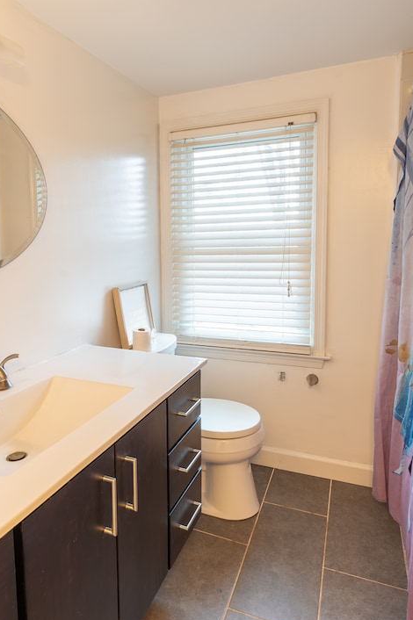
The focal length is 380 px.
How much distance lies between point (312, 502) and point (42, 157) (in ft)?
7.05

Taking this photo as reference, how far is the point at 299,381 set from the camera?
7.65 ft

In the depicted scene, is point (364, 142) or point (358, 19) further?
point (364, 142)

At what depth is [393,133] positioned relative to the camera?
6.39 ft

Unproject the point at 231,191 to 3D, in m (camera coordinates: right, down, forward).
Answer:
(0.15, -0.72, 2.29)

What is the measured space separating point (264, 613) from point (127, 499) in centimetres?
81

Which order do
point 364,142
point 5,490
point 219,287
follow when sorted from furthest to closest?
point 219,287 > point 364,142 > point 5,490

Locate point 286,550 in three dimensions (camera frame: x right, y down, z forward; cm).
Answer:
(35, 107, 184)

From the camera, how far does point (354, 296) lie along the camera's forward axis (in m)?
2.16

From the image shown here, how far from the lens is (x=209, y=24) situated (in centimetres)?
155

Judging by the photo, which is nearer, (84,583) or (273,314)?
(84,583)

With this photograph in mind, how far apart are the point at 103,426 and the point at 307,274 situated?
1530 mm

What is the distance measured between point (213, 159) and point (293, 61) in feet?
2.20

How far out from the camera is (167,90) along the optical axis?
7.38ft

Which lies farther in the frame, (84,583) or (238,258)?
(238,258)

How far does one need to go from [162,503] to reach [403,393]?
43.8 inches

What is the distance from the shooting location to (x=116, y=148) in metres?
1.95

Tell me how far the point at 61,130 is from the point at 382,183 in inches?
63.4

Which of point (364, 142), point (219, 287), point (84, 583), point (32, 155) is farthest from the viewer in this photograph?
point (219, 287)

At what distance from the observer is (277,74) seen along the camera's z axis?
207 centimetres

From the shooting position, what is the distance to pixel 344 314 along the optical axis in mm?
2190

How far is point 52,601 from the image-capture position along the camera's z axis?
90 centimetres

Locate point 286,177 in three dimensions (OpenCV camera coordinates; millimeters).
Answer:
(456, -769, 2186)
